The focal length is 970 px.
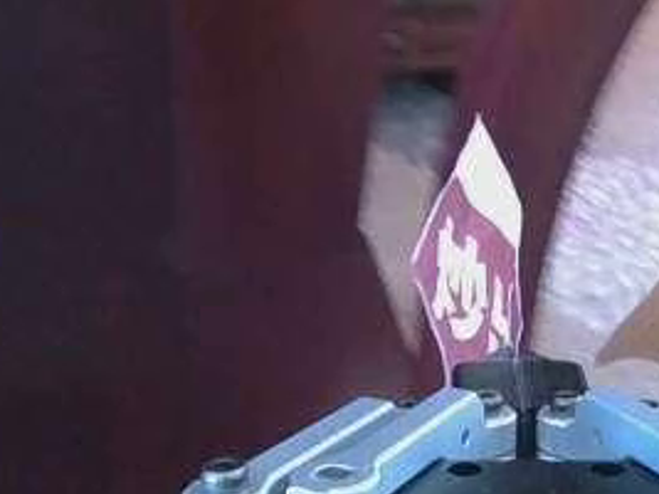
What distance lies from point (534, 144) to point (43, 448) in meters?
0.506

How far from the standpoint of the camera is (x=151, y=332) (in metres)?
0.892

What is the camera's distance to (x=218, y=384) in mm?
860

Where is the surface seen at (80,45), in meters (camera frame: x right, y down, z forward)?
(-0.195, -0.161, 0.787)

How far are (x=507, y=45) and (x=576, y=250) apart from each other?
749 millimetres

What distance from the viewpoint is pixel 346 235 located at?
3.213 ft

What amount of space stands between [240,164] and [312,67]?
0.375 ft

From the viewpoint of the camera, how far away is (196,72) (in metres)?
0.820

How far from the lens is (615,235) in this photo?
115.2cm

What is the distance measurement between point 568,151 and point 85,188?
0.514 meters

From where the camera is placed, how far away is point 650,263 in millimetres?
1111

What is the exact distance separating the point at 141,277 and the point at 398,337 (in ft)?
0.797

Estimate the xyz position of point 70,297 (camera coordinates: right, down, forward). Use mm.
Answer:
(-227, 43, 909)

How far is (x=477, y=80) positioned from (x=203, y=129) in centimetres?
45.0

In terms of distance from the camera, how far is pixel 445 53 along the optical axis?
3.904 ft

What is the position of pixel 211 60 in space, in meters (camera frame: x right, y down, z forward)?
(-0.097, -0.156, 0.815)

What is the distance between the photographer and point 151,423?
0.826m

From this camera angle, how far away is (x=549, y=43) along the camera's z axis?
412 millimetres
